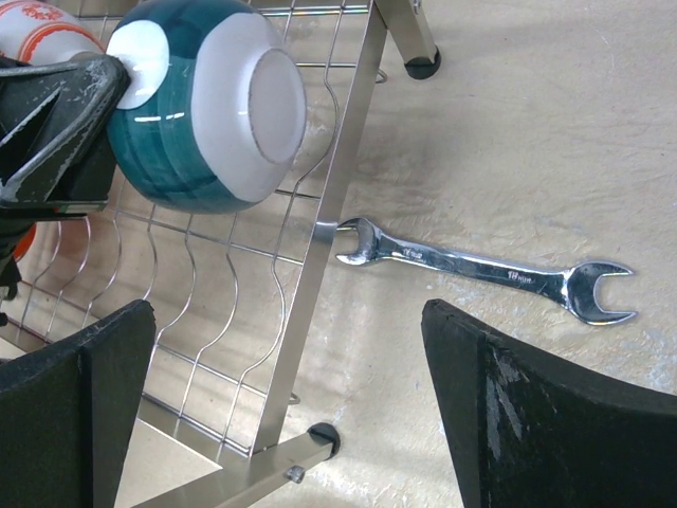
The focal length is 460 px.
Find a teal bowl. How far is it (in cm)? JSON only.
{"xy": [207, 121], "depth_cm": 19.8}
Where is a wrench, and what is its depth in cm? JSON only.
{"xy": [566, 286], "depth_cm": 24.9}
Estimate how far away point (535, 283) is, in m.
0.26
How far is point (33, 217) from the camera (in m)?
0.23
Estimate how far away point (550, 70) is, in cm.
27.0
